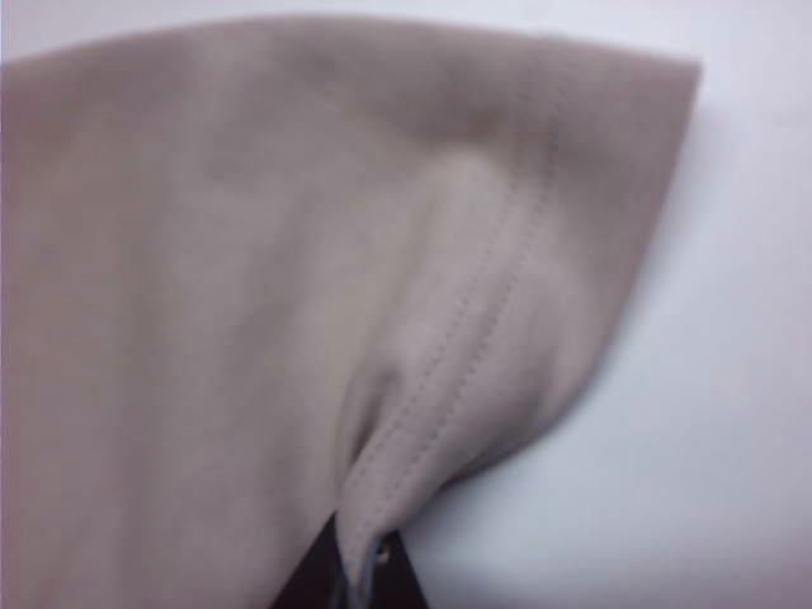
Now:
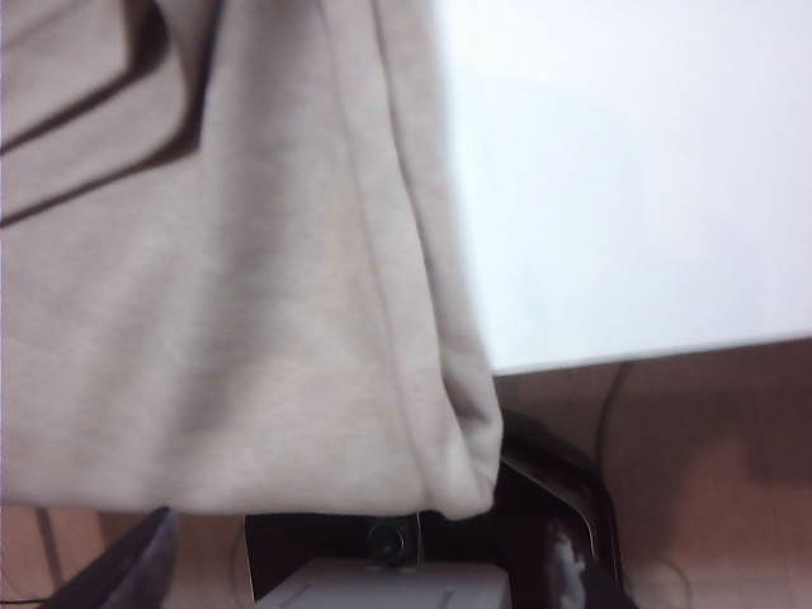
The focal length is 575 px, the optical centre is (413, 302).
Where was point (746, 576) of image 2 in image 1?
out of view
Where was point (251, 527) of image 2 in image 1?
out of view
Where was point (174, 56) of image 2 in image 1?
out of view
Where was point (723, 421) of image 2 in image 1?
out of view
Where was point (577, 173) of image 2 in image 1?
out of view
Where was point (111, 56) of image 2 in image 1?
out of view
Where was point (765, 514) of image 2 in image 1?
out of view
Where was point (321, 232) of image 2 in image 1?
out of view
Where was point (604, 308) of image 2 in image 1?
out of view
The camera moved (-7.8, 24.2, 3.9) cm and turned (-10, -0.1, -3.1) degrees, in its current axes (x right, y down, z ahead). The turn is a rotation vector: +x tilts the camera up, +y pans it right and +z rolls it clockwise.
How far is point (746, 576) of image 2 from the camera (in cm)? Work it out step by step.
In image 1: out of view, so can't triangulate
Depth ≈ 79.1 cm
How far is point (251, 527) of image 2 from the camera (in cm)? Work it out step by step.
In image 1: out of view, so can't triangulate
Depth ≈ 90.0 cm
